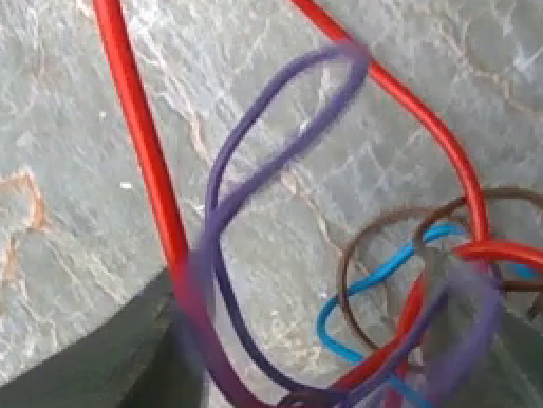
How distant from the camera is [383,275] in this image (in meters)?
0.19

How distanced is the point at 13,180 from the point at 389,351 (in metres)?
0.10

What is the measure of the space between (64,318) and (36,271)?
13mm

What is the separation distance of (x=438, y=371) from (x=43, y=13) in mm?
131

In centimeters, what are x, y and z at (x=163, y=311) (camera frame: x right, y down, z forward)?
(-1.3, 1.3, 11.5)

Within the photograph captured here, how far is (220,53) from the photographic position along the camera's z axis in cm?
19.8

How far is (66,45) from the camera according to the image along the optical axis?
20.8 cm

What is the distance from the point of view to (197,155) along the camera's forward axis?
0.663ft

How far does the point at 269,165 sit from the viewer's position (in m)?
0.20

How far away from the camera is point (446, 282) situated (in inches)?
4.91

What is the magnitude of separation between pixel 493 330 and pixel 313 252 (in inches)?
3.67

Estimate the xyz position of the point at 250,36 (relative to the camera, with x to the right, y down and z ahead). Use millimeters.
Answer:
(-4, -36, 196)

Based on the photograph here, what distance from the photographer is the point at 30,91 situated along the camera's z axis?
212mm

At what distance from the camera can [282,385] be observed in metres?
0.19

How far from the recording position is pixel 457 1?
0.18 metres

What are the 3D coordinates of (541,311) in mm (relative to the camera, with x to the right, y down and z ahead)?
(55, 22, 182)
